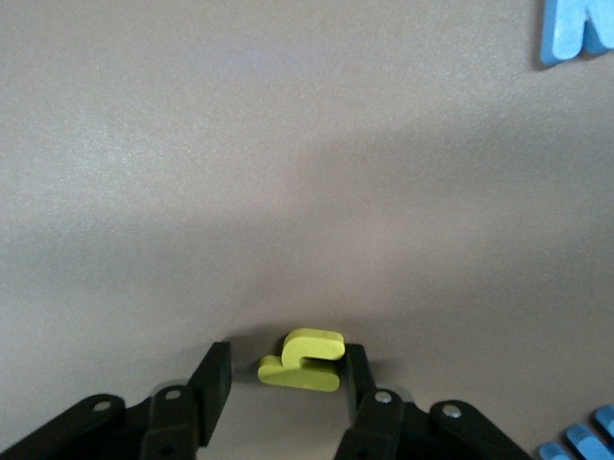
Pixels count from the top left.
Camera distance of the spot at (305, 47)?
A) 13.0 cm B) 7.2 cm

A

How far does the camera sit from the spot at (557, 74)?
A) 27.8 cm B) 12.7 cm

B

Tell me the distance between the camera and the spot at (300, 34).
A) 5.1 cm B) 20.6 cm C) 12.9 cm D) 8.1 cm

C

